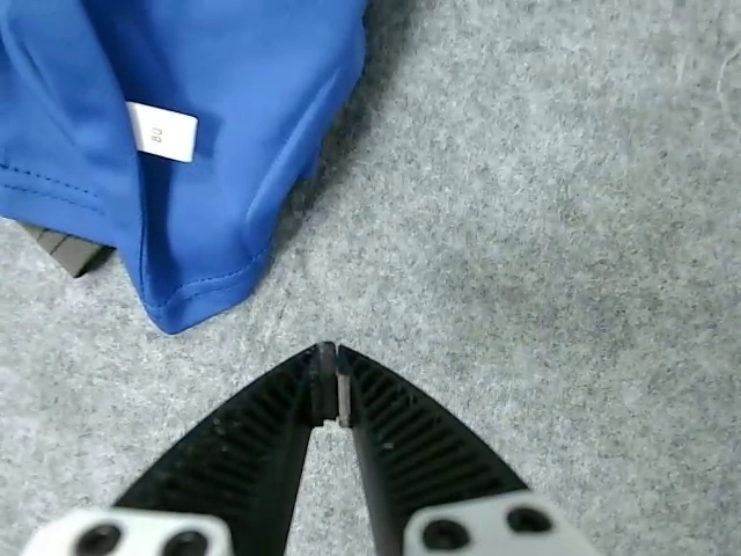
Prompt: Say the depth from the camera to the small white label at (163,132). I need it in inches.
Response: About 5.8 in from the camera.

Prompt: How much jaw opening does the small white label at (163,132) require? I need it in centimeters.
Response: I'd estimate 1.8 cm.

